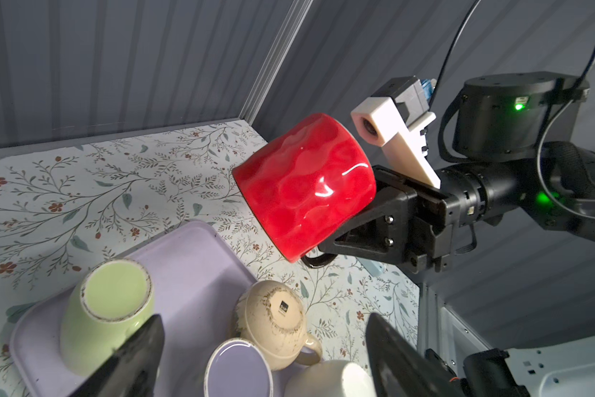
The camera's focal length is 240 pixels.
ok so the lilac tray and the red mug, which one is further away from the camera in this shot
[1] the lilac tray
[2] the red mug
Answer: 1
What is the depth value of the handle located at x=305, y=358?
[1] 34.0 centimetres
[2] 15.8 centimetres
Answer: 1
The red mug — how wide is it in reality?
[1] 55.7 centimetres
[2] 8.3 centimetres
[3] 15.7 centimetres
[4] 29.6 centimetres
Answer: 2
